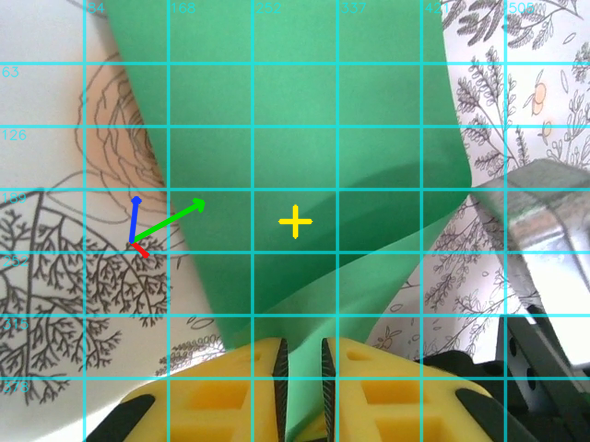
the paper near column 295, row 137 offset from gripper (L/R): 0.3 cm to the left.
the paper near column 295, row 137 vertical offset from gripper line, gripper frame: 5.0 cm up.
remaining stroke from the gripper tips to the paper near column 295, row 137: 2.8 cm.
